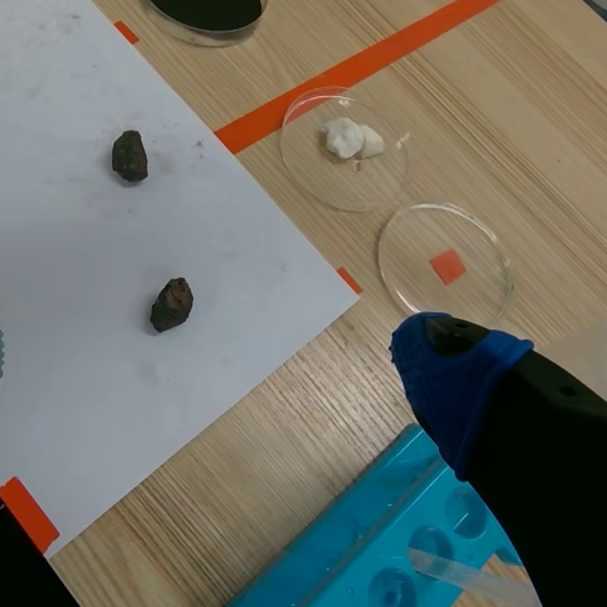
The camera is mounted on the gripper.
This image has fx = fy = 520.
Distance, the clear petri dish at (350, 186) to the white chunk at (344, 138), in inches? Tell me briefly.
Somewhere around 1.2 inches.
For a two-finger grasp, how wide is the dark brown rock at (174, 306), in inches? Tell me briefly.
I'd say 0.7 inches.
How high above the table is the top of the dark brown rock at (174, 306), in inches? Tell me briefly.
It reaches 0.8 inches.
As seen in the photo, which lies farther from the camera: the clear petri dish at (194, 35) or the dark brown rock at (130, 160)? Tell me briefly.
The more distant is the clear petri dish.
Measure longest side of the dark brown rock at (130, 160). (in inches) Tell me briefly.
Around 1.1 inches long.
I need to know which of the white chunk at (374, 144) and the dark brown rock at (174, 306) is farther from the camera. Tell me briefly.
The white chunk, I'd say.
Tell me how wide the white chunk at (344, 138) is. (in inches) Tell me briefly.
My estimate is 1.0 inches.
